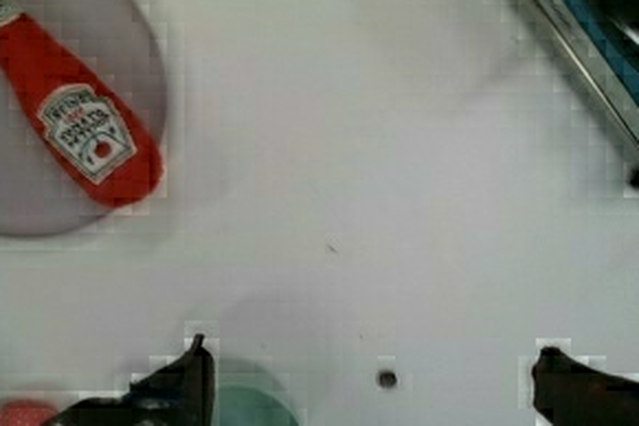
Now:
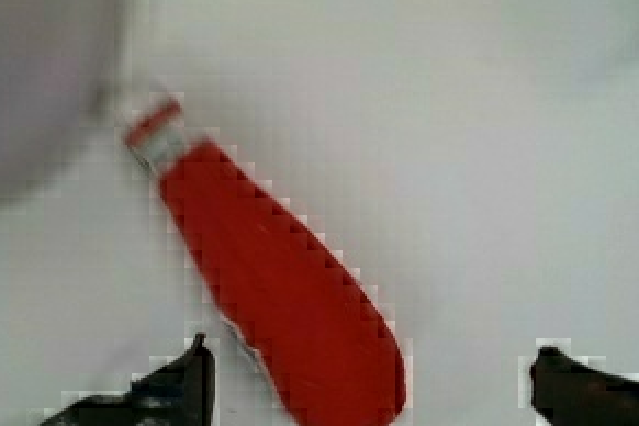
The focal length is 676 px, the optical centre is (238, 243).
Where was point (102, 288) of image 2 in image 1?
[152, 282]
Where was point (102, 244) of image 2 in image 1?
[149, 257]
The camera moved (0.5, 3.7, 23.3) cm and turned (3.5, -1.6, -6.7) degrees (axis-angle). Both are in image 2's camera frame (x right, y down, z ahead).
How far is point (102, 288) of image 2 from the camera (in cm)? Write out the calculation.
Same point in image 1: (152, 282)
Lens distortion: small
Corrected for the turn = (152, 282) rotated by (-3.5, 1.6, 6.7) degrees = (164, 314)
Shift in x = 164 − 102 = 62 px
Pixels from centre = 164 − 238 = -74 px
Depth = (focal length × move right − pixels from centre × move ahead) / shift = (676 × 0.5 − (-74) × 23.3) / 62 = (338 − (-1724.2)) / 62 = 2062.2 / 62 = 33.3 cm
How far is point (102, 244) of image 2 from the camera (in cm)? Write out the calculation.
Same point in image 1: (149, 257)
Lens distortion: small
Corrected for the turn = (149, 257) rotated by (-3.5, 1.6, 6.7) degrees = (164, 289)
Shift in x = 164 − 102 = 62 px
Pixels from centre = 164 − 238 = -74 px
Depth = (focal length × move right − pixels from centre × move ahead) / shift = (676 × 0.5 − (-74) × 23.3) / 62 = (338 − (-1724.2)) / 62 = 2062.2 / 62 = 33.3 cm
